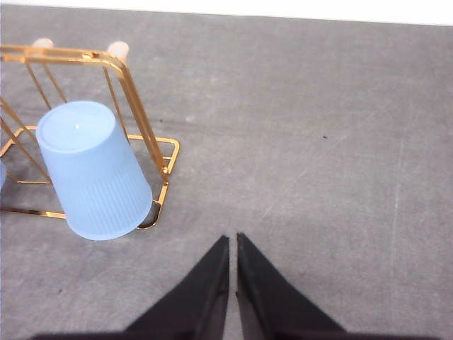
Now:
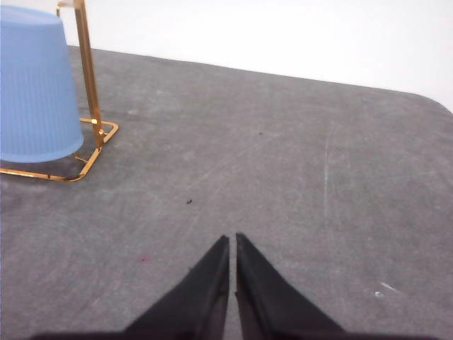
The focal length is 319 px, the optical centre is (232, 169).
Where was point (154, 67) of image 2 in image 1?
[205, 34]
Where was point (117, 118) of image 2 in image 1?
[177, 131]
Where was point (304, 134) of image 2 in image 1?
[376, 133]
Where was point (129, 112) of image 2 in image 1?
[187, 119]
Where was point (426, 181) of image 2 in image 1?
out of view
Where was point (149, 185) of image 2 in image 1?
[215, 228]
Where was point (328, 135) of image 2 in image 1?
[405, 131]
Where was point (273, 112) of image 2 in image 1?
[340, 97]
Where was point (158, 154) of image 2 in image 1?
[220, 182]
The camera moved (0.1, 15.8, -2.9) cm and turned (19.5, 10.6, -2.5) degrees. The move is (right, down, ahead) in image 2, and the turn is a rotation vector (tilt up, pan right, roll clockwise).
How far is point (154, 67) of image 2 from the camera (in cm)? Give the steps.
In image 1: (205, 34)
Lens distortion: small
Without the rotation = (205, 34) rotated by (-19.5, -10.6, 2.5) degrees = (151, 146)
Parallax in y = 146 − 67 = 79 px
Pixels from centre = 146 − 169 = -23 px
Depth = (focal length × move down − pixels from centre × move ahead) / parallax = (319 × 15.8 − (-23) × (-2.9)) / 79 = (5040.2 − 66.7) / 79 = 4973.5 / 79 = 63.0 cm
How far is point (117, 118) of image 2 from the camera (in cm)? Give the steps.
In image 1: (177, 131)
Lens distortion: small
Without the rotation = (177, 131) rotated by (-19.5, -10.6, 2.5) degrees = (111, 238)
Parallax in y = 238 − 118 = 120 px
Pixels from centre = 238 − 169 = 69 px
Depth = (focal length × move down − pixels from centre × move ahead) / parallax = (319 × 15.8 − 69 × (-2.9)) / 120 = (5040.2 − (-200.1)) / 120 = 5240.3 / 120 = 43.7 cm
